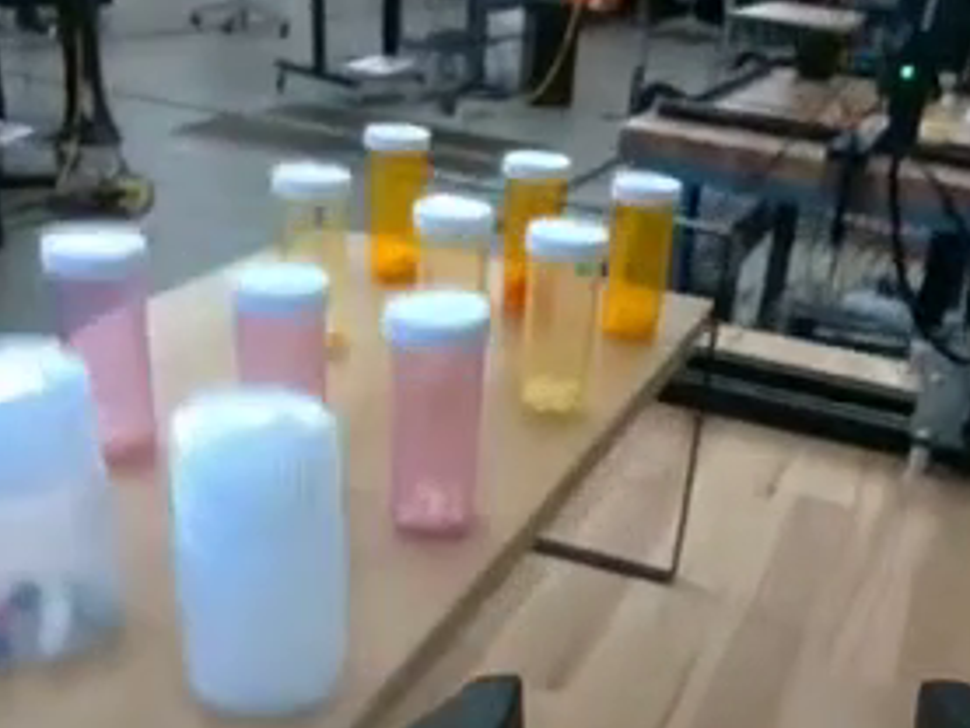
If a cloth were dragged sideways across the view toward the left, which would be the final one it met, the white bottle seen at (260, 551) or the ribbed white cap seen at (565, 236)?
the white bottle
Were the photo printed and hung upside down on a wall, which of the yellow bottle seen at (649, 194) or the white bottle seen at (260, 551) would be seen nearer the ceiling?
the white bottle
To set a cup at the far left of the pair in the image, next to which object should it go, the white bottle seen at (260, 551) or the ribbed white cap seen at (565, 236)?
the white bottle
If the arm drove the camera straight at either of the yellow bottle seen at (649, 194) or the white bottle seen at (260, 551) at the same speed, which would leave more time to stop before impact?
the yellow bottle
